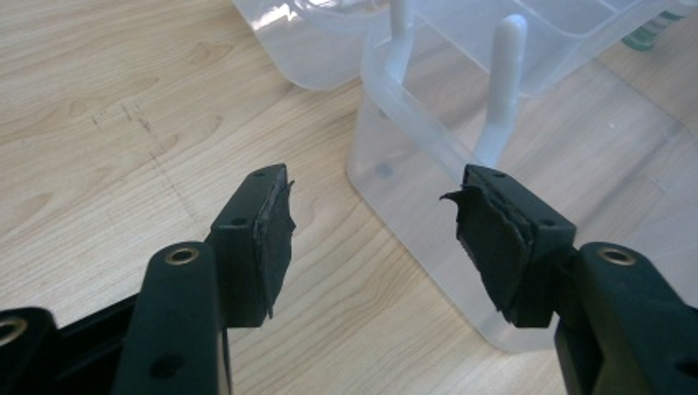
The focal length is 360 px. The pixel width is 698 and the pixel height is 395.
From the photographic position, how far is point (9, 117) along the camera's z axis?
0.791 ft

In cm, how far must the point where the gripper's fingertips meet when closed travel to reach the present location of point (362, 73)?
9.0

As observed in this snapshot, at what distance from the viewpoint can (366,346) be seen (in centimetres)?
20.4

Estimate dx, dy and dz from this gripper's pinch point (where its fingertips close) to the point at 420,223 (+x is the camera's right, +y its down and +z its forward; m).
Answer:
(0.032, 0.007, 0.094)

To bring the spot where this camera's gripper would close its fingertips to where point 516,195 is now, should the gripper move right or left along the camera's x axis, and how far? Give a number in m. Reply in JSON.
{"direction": "right", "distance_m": 0.033}

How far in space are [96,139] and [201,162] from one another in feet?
0.241

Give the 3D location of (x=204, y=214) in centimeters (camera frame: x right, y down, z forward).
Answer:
(-9.2, 1.1, 22.7)

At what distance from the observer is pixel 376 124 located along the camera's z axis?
191 millimetres

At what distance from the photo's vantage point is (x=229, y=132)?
0.258m

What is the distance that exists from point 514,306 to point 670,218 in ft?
0.953

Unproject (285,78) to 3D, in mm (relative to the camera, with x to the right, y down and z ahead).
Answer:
(-52, -97, 289)

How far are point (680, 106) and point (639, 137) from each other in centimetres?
8.2

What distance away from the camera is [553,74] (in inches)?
4.98

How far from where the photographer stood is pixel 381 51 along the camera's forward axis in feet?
0.539

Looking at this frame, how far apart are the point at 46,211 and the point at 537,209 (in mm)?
263

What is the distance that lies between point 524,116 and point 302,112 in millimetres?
191

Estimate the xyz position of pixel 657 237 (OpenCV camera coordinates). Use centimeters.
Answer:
(23.3, 3.0, 26.8)

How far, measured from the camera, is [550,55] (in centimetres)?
12.1

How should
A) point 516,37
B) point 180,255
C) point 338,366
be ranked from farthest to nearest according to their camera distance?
point 338,366
point 516,37
point 180,255

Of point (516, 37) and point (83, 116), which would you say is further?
point (83, 116)

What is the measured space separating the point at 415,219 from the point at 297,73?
0.498 ft

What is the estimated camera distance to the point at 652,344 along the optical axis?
51 millimetres

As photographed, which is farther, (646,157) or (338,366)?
(646,157)

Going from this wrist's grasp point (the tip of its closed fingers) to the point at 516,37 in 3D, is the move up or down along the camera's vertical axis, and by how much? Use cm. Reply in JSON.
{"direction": "up", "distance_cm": 6.1}

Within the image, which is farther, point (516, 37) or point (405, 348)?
point (405, 348)

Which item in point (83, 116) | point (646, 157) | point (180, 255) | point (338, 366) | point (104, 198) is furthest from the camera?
point (646, 157)

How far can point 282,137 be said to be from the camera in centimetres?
26.2
